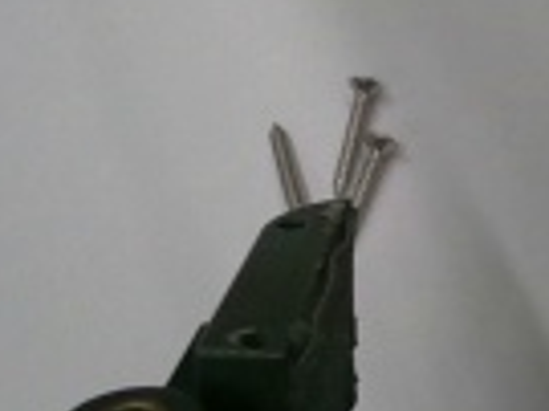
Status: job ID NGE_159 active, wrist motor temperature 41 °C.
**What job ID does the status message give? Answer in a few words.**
NGE_159

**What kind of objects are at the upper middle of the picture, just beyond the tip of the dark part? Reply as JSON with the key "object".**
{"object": "metal screws"}

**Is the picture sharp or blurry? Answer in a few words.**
Blurry and low resolution

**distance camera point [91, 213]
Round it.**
0.18m

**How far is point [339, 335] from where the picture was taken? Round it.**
0.09m

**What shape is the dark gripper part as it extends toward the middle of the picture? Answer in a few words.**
Tapered, narrowing toward the tip

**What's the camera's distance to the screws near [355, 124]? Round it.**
0.17m

